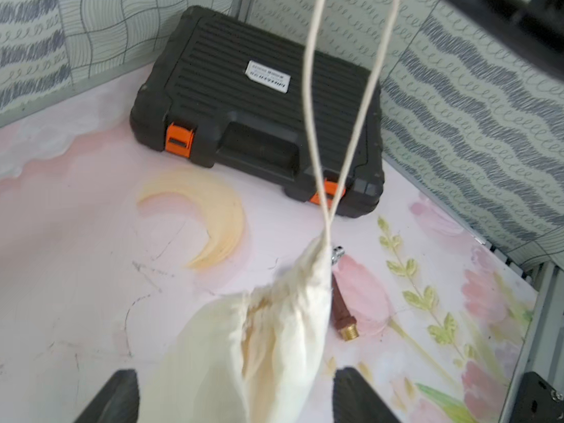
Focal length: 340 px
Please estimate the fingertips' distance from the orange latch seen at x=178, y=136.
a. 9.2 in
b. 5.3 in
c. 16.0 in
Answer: c
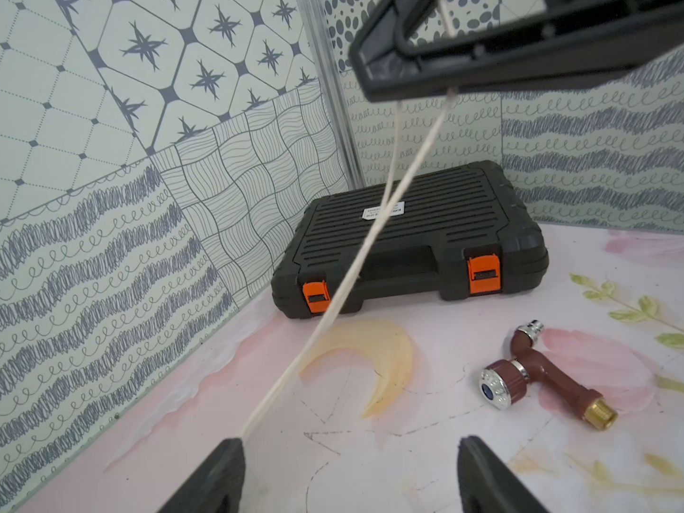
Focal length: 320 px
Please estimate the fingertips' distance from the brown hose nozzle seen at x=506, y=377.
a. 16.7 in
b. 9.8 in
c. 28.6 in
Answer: b
